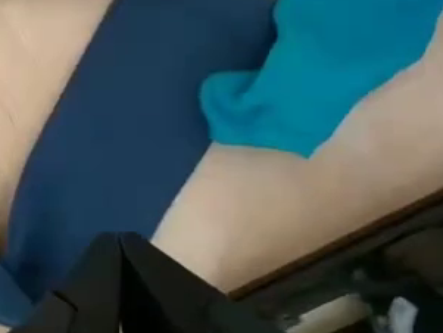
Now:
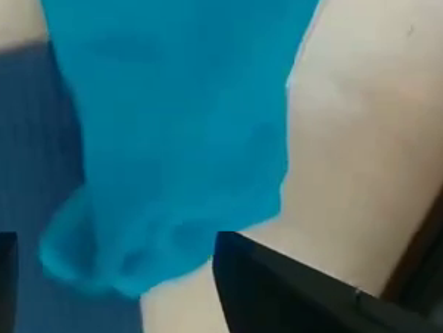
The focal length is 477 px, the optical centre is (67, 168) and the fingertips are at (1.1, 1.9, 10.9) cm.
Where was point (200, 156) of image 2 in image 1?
[304, 92]
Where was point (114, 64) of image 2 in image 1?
[305, 24]
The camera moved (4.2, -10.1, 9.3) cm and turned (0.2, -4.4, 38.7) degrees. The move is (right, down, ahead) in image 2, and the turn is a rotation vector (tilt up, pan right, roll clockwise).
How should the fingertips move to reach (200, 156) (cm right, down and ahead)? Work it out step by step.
Same point in image 1: (304, 92)
Lens distortion: small
Without the rotation = (304, 92) rotated by (-0.2, 4.4, -38.7) degrees = (244, -57)
Parallax in y = -57 - 156 = -213 px
Pixels from centre = -57 - 168 = -225 px
Depth = (focal length × move down - pixels from centre × move ahead) / parallax = (477 × (-10.1) - (-225) × 9.3) / (-213) = (-4817.7 - (-2092.5)) / (-213) = -2725.2 / (-213) = 12.8 cm
Right of the camera = (x - centre x) × depth / focal length = (200 - 67) × 12.8 / 477 = 3.6 cm
Down from the camera = (y - centre y) × depth / focal length = (156 - 168) × 12.8 / 477 = -0.3 cm
Offset = (right, down, depth) - fingertips = (3.6, -0.3, 12.8) - (1.1, 1.9, 10.9) = (2.5, -2.2, 1.9) cm
Would closing now pinch that exact spot? no
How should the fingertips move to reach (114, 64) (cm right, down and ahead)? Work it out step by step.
Same point in image 1: (305, 24)
Lens distortion: small
Without the rotation = (305, 24) rotated by (-0.2, 4.4, -38.7) degrees = (200, -112)
Parallax in y = -112 - 64 = -176 px
Pixels from centre = -112 - 168 = -280 px
Depth = (focal length × move down - pixels from centre × move ahead) / parallax = (477 × (-10.1) - (-280) × 9.3) / (-176) = (-4817.7 - (-2604)) / (-176) = -2213.7 / (-176) = 12.6 cm
Right of the camera = (x - centre x) × depth / focal length = (114 - 67) × 12.6 / 477 = 1.2 cm
Down from the camera = (y - centre y) × depth / focal length = (64 - 168) × 12.6 / 477 = -2.7 cm
Offset = (right, down, depth) - fingertips = (1.2, -2.7, 12.6) - (1.1, 1.9, 10.9) = (0.1, -4.6, 1.7) cm
Would closing now pinch that exact spot? no
